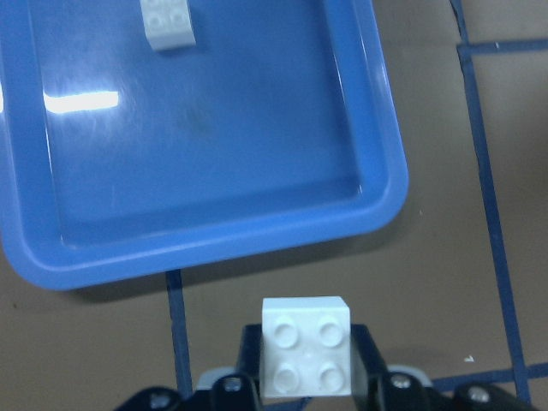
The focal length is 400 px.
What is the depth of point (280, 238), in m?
0.256
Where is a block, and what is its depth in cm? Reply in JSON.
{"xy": [166, 17], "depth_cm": 27.4}
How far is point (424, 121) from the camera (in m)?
0.300
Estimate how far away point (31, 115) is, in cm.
27.7
